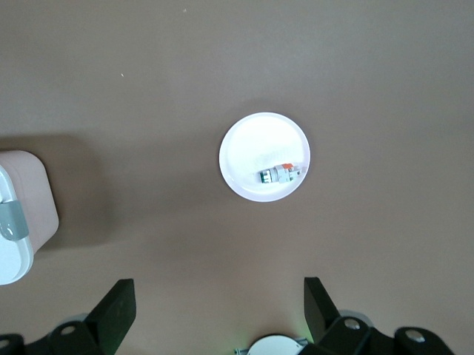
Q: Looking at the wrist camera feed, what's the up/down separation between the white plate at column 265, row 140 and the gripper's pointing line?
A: up by 8.9 cm
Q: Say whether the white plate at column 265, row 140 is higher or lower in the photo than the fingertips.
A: higher
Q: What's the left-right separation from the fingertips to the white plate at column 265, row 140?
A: right by 7.0 cm
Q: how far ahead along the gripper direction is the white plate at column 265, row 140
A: 43.4 cm
